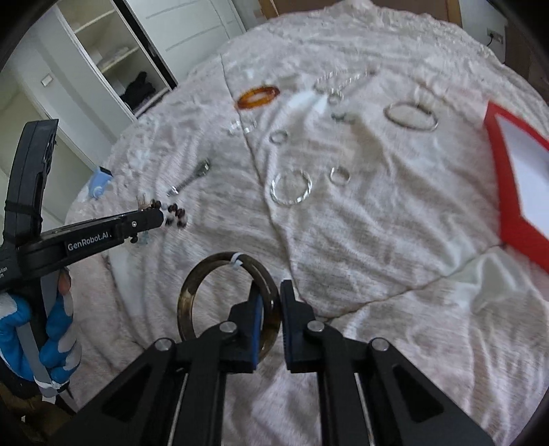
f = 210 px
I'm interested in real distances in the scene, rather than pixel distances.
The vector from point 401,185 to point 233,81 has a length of 46 centimetres.
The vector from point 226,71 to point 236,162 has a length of 51 centimetres.
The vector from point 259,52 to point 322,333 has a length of 76 centimetres.
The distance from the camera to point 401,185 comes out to 15 centimetres.
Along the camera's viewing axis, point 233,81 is 41 centimetres out.
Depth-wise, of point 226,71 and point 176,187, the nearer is point 176,187.
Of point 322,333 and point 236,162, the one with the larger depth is point 236,162.
